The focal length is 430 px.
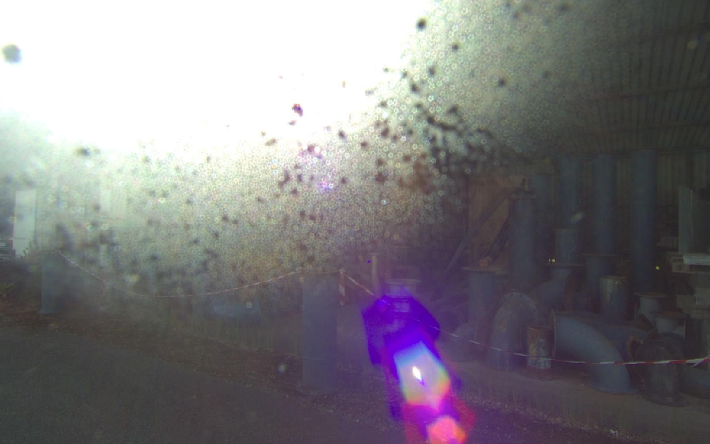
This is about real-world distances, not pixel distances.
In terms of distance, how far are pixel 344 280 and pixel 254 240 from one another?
3.52m

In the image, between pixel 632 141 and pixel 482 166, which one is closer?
pixel 632 141

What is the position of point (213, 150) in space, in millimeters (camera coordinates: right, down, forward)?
(-6420, -3108, 19019)

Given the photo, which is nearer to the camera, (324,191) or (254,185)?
(254,185)

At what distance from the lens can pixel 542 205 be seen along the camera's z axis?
6856 mm

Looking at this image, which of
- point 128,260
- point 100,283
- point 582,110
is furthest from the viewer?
point 582,110

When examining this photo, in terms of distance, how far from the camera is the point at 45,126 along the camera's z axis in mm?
14683

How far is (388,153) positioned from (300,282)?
1097 cm

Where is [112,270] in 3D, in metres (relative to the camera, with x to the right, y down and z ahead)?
(-4.12, 0.79, 7.15)

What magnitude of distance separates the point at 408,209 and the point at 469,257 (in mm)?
8400

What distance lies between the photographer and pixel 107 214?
36.8ft

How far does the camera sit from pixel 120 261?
886 cm

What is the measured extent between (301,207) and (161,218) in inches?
227

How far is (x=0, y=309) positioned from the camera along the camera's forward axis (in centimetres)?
702

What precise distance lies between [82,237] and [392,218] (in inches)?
546

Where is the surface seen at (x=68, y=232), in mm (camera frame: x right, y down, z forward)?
(-5925, 210, 8666)

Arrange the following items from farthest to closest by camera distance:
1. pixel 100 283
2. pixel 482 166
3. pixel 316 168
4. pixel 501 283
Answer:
pixel 316 168 → pixel 482 166 → pixel 100 283 → pixel 501 283

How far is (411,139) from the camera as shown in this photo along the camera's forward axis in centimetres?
1563

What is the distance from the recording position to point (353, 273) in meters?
7.95

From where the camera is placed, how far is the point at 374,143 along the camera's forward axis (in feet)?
53.7

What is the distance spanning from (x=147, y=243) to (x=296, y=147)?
32.9 ft

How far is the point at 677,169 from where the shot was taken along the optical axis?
14.6m

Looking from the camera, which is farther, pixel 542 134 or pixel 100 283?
pixel 542 134
